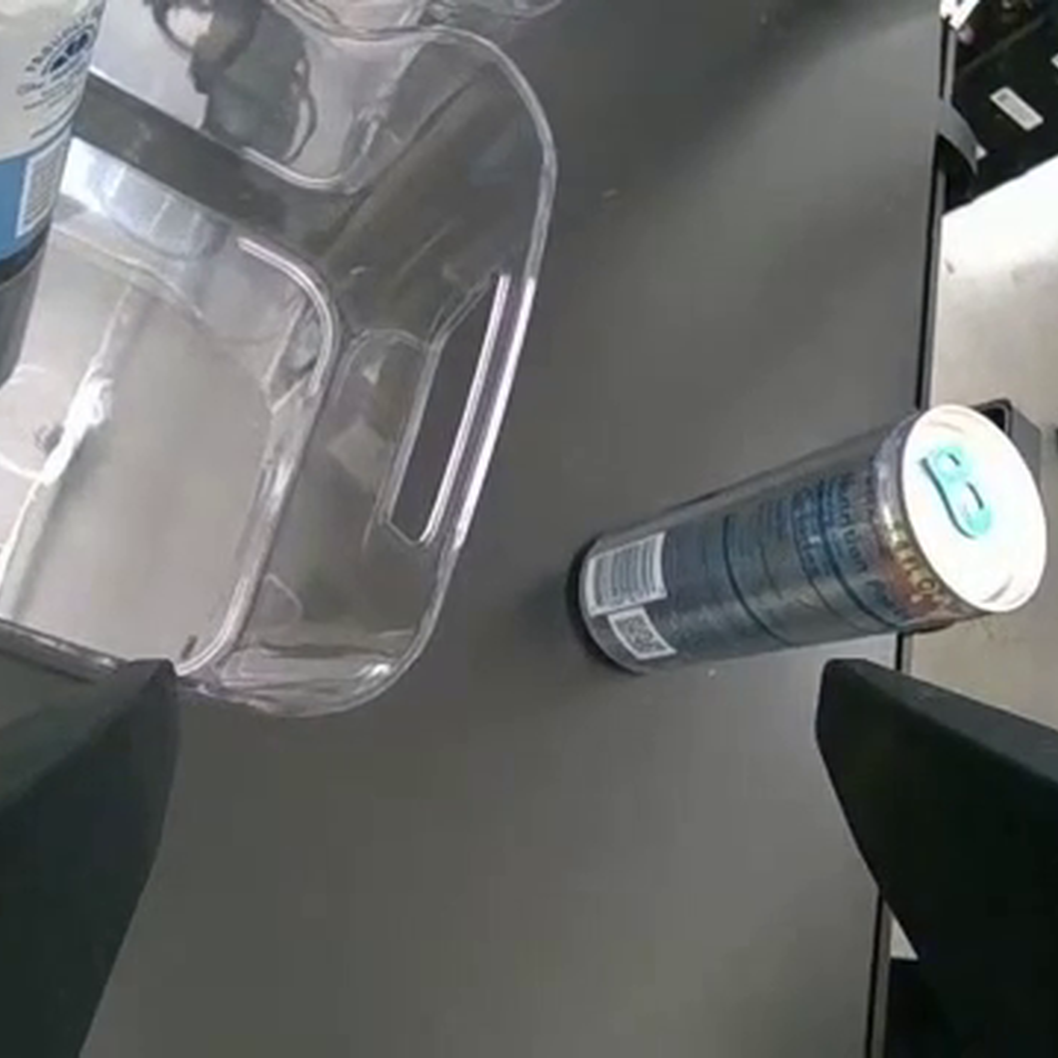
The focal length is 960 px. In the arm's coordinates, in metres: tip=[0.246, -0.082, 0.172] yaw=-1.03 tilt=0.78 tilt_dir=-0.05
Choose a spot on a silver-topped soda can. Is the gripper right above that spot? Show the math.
Silver-topped soda can: pixel (880, 542)
Going straight down, the gripper lands at: (156, 761)
Error right in the picture ~ 0.137 m
Error up in the picture ~ 0.049 m
Picture right, in the arm's axes = (cos(yaw), sin(yaw)) = (cos(-1.03), sin(-1.03)) = (0.515, -0.857)
Picture up, in the arm's axes = (-sin(yaw), cos(yaw)) = (0.857, 0.515)
Move = error right * picture right + error up * picture up = 0.137 * (0.515, -0.857) + 0.049 * (0.857, 0.515) = (0.113, -0.092) m
Goal = tip + move = (0.246, -0.082) + (0.113, -0.092) = (0.359, -0.174) m
Distance to move = sqrt(0.113**2 + (-0.092)**2) = 0.146 m
Lined up (within 0.02 m)? 0.146 >= 0.02, so no
